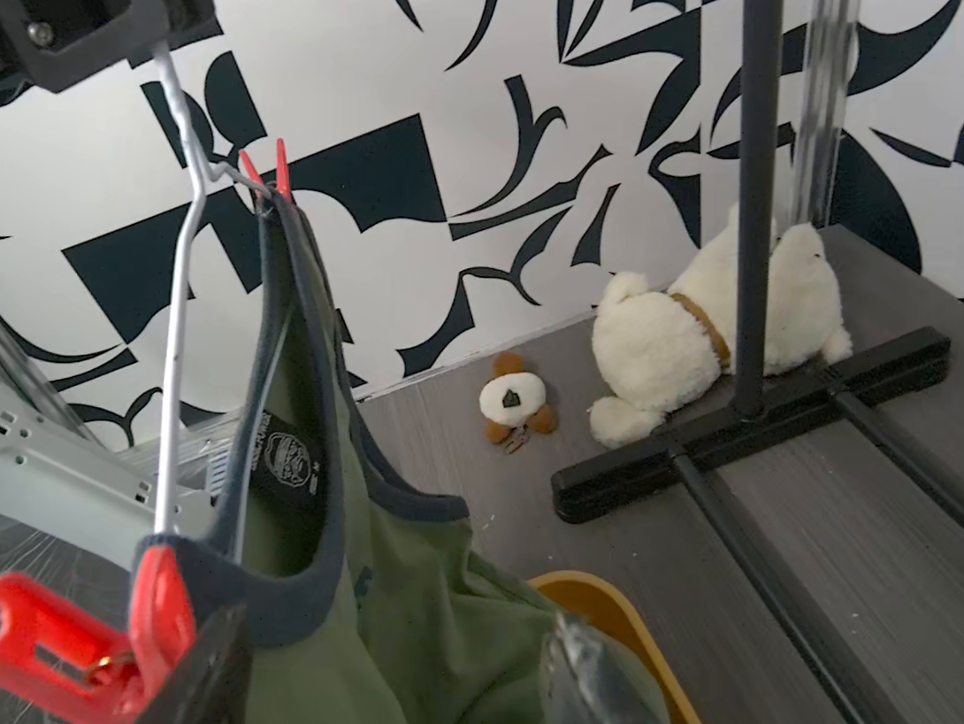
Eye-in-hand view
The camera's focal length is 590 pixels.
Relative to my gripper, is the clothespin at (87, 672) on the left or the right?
Left
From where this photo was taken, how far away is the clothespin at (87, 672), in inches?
3.8in
